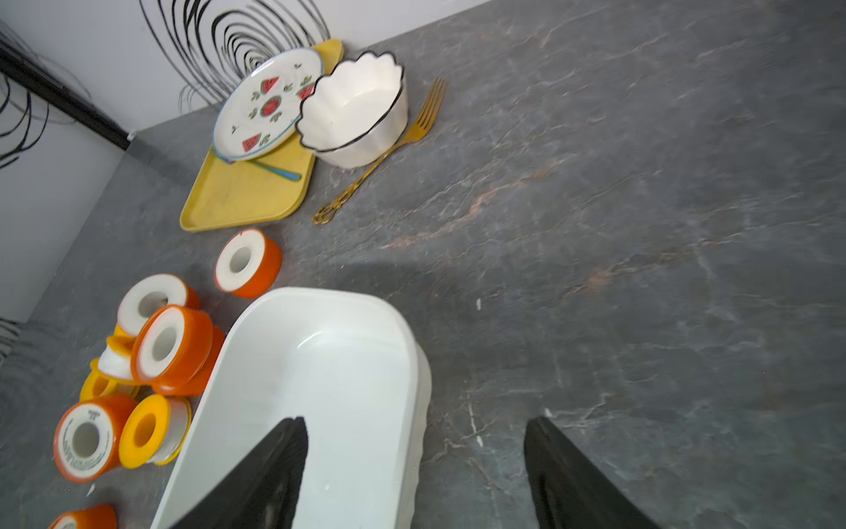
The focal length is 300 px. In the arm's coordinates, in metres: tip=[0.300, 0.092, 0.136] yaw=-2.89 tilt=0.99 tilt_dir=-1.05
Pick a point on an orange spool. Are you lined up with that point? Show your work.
Orange spool: pixel (89, 428)
Spot straight below the gripper: (485, 429)
Gap right in the image ≈ -0.391 m
Gap up in the image ≈ -0.005 m
Image right, in the arm's axes = (cos(yaw), sin(yaw)) = (cos(-2.89), sin(-2.89)) = (-0.969, -0.249)
Image up, in the arm's axes = (-sin(yaw), cos(yaw)) = (0.249, -0.969)
Move = gap right × image right + gap up × image up = -0.391 × (-0.969, -0.249) + (-0.005) × (0.249, -0.969) = (0.378, 0.102) m
Target = tip + move = (0.300, 0.092) + (0.378, 0.102) = (0.678, 0.194) m
Length of the move = √(0.378² + 0.102²) = 0.392 m
Lined up (within 0.02 m)? 0.392 ≥ 0.02, so no
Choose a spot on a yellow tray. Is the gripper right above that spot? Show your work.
Yellow tray: pixel (236, 195)
Spot straight below the gripper: (485, 429)
Gap right in the image ≈ -0.320 m
Gap up in the image ≈ 0.269 m
Image right, in the arm's axes = (cos(yaw), sin(yaw)) = (cos(-2.89), sin(-2.89)) = (-0.969, -0.249)
Image up, in the arm's axes = (-sin(yaw), cos(yaw)) = (0.249, -0.969)
Move = gap right × image right + gap up × image up = -0.320 × (-0.969, -0.249) + 0.269 × (0.249, -0.969) = (0.377, -0.181) m
Target = tip + move = (0.300, 0.092) + (0.377, -0.181) = (0.677, -0.089) m
Length of the move = √(0.377² + (-0.181)²) = 0.418 m
Lined up (within 0.02 m)? 0.418 ≥ 0.02, so no
